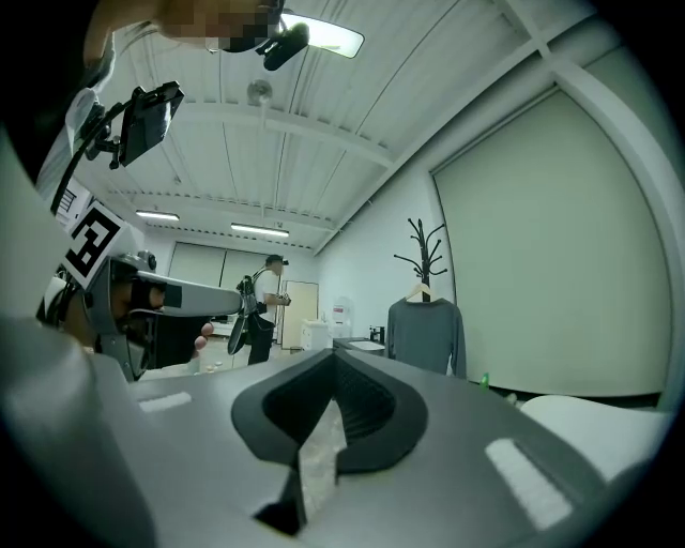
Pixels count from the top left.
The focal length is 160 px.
Q: Depth to the point at 316,262, please.
A: 5.03 m
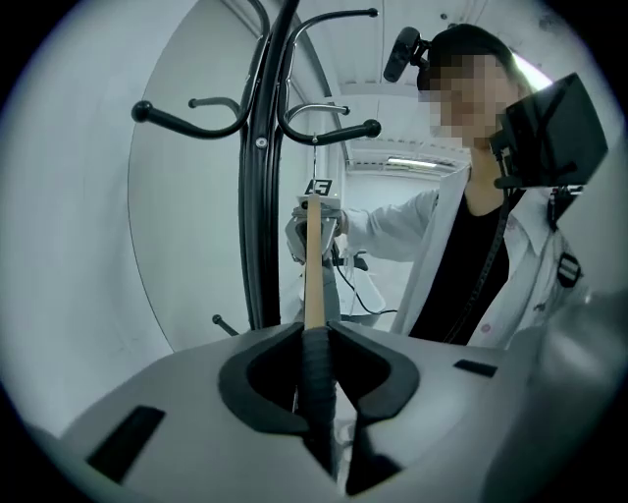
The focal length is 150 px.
Q: Depth to the point at 233,278, please.
A: 0.75 m
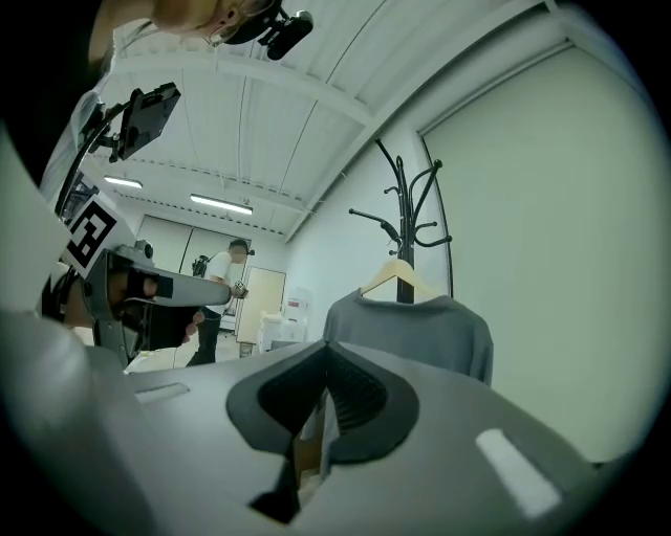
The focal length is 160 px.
Q: Depth to the point at 476,271, please.
A: 0.64 m
